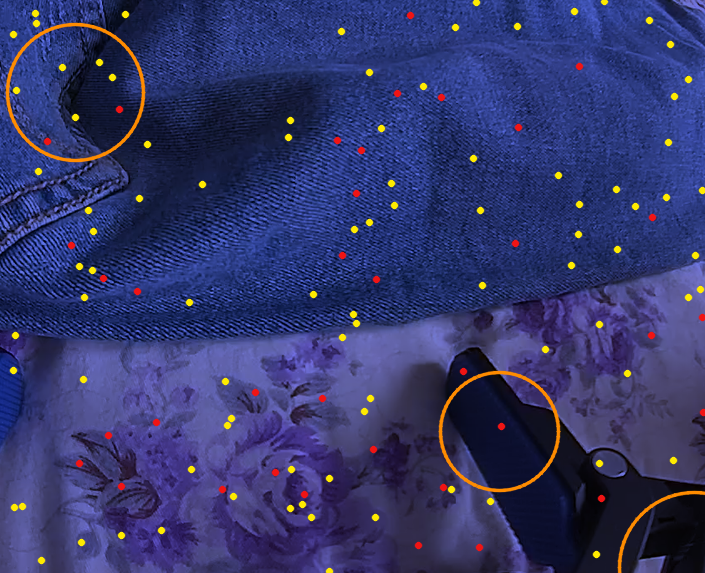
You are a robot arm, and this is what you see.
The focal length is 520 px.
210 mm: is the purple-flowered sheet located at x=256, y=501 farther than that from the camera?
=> No.
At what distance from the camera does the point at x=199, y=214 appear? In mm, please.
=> Approx. 88 mm.
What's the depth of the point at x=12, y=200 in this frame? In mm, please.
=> Approx. 74 mm.
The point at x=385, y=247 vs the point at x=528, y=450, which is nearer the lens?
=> The point at x=528, y=450.
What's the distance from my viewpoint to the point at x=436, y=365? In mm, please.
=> Approx. 115 mm.
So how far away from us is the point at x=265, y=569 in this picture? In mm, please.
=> Approx. 85 mm.
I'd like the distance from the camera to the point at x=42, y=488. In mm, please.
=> Approx. 81 mm.
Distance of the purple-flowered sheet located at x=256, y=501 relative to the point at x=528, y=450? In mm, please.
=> Approx. 50 mm.
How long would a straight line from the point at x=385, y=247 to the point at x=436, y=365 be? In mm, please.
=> Approx. 30 mm.
